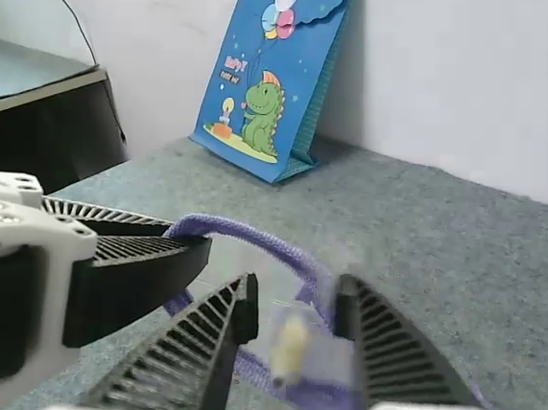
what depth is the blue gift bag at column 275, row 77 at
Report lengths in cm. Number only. 55.0
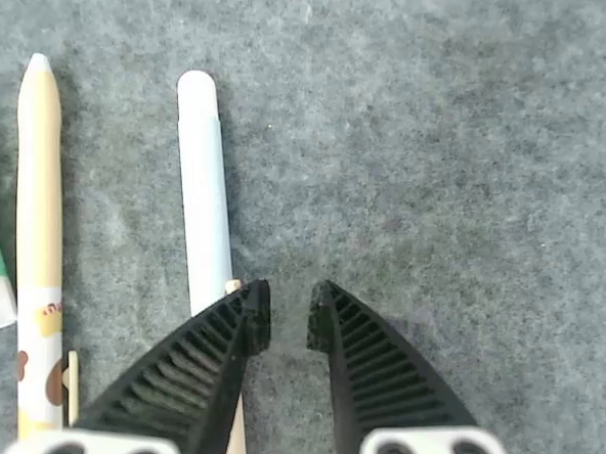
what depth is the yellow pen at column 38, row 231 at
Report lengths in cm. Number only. 12.9
